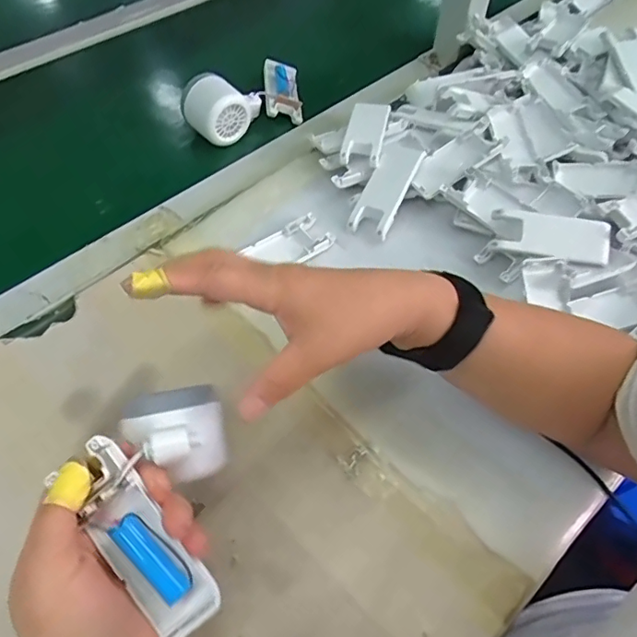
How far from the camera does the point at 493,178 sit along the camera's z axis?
1.638ft

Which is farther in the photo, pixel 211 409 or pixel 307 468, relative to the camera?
pixel 307 468

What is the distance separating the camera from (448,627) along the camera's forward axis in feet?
1.091

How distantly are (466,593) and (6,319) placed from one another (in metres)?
0.409

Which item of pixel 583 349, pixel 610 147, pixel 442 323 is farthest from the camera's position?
pixel 610 147

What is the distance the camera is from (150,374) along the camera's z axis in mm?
415

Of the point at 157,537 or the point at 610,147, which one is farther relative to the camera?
the point at 610,147

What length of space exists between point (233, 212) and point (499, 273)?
0.825 ft

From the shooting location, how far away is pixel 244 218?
0.502 meters

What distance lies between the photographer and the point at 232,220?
0.499 meters

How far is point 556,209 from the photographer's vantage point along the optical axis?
0.470 meters

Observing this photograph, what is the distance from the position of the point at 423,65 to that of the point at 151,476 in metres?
0.581

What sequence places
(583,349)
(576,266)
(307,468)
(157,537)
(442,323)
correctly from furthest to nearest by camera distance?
(576,266)
(307,468)
(583,349)
(442,323)
(157,537)

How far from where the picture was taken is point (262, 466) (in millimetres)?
381

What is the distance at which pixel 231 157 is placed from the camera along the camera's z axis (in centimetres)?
59.1

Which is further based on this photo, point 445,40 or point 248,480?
point 445,40

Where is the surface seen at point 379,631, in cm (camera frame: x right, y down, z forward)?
(3.8, 19.7, 33.0)

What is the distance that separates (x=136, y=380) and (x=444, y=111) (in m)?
0.415

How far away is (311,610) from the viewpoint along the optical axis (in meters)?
0.335

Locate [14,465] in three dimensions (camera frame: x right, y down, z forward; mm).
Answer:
(-216, 104, 374)

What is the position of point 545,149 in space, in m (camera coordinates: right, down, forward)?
(0.221, -0.165, 0.515)

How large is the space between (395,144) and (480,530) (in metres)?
0.365

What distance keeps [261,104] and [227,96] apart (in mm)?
52
